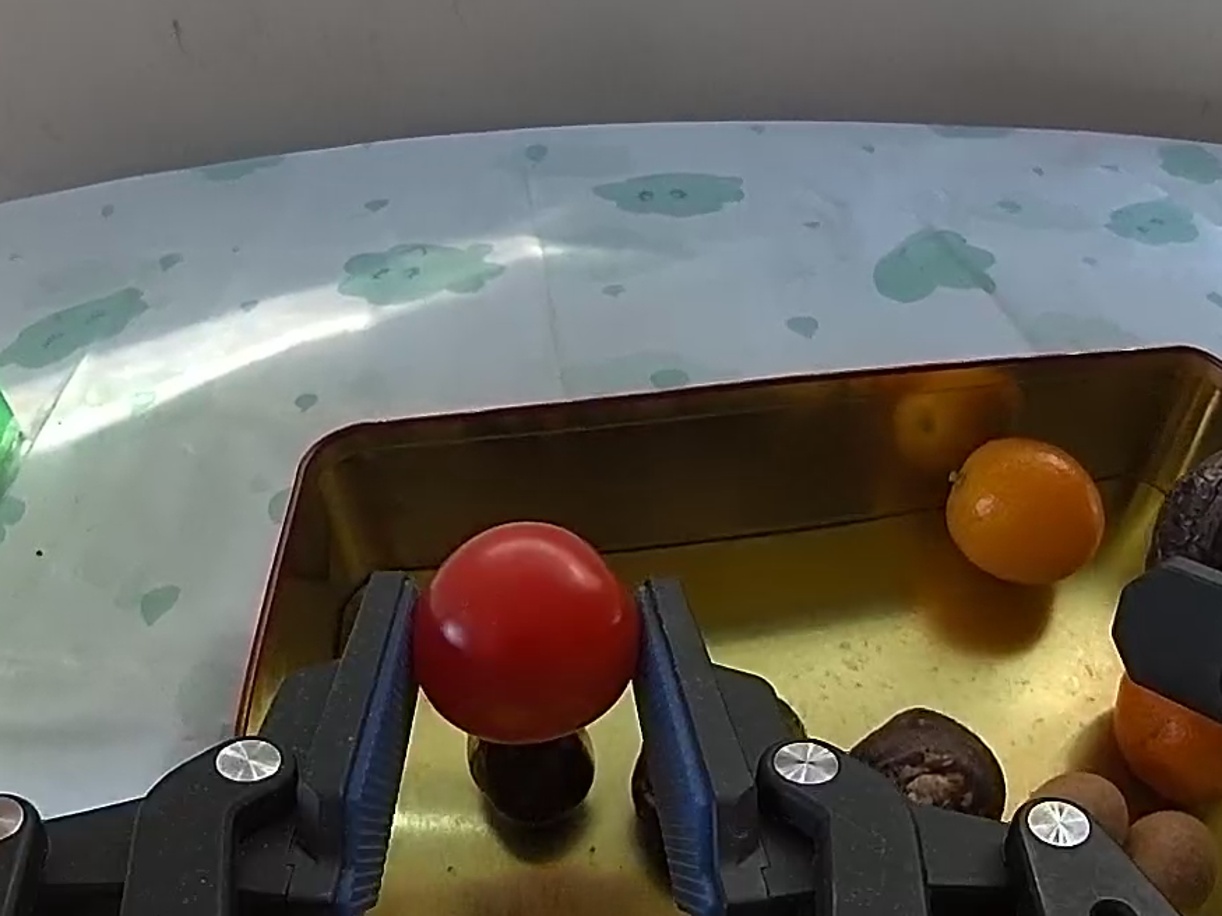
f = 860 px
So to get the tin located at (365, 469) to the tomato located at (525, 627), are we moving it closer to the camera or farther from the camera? closer
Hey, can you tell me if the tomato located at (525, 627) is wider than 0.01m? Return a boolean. true
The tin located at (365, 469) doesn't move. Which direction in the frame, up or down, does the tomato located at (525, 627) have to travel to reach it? up
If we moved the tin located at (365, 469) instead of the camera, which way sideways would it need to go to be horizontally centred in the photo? right
